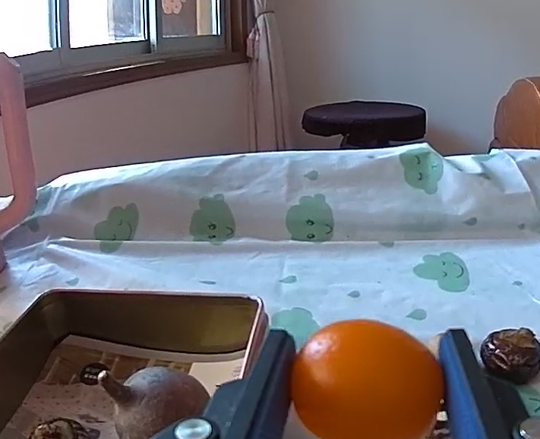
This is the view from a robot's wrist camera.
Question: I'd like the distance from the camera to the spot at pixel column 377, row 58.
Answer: 2.40m

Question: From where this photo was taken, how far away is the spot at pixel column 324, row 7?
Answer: 2.41m

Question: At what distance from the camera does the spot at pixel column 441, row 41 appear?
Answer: 2.24m

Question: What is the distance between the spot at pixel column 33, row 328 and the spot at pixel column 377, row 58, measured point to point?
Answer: 2.46m

